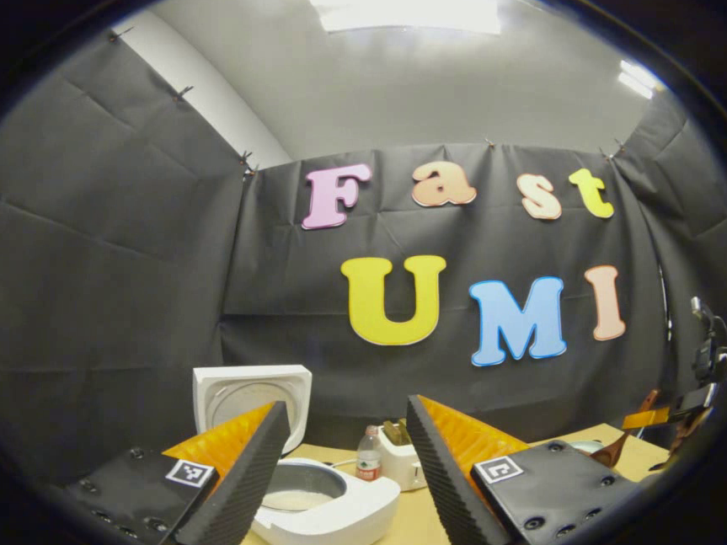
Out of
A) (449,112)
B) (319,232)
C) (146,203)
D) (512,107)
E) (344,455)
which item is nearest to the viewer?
(146,203)

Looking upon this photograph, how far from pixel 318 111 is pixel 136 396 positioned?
9.597ft

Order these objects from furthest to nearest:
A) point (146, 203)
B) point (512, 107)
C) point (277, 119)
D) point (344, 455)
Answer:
1. point (277, 119)
2. point (512, 107)
3. point (344, 455)
4. point (146, 203)

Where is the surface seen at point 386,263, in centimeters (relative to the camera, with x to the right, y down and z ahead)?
(7.9, -3.6, 92.4)

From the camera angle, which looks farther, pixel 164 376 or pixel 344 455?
pixel 344 455

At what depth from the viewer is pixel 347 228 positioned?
1.027m

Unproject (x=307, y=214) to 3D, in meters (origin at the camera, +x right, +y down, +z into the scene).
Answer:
(-0.233, -0.282, 1.101)

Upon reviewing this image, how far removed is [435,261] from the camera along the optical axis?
88.8 cm

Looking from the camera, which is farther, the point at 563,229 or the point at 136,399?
the point at 563,229

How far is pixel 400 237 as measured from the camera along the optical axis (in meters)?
0.958

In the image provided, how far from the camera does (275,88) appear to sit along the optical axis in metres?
1.941

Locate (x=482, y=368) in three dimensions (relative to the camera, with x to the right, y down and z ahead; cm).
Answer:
(38.0, 33.8, 74.2)

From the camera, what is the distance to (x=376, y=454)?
554 mm

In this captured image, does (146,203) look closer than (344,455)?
Yes

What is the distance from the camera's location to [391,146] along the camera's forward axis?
114.9 cm

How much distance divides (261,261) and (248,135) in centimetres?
199.9

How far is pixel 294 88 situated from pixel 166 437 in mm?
3016

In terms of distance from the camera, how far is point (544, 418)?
23.83 inches

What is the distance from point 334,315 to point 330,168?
781mm

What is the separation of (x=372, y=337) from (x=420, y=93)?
94.41 inches

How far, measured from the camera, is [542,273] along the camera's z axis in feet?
2.596

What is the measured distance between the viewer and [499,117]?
1.906m

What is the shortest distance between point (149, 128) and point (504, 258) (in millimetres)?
1352
